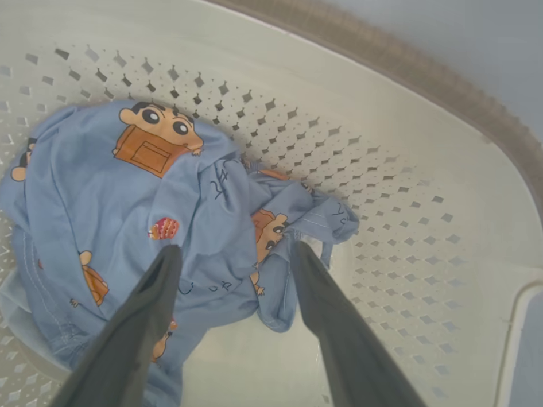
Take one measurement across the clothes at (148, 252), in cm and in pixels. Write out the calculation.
Physical span ≈ 20.8 cm
Edges: (7, 170), (284, 331)
Span in pixels = √((284 - 7)² + (331 - 170)²) = 320 px
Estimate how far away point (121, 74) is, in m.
0.13
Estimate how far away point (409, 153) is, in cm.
13.7
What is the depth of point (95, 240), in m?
0.17
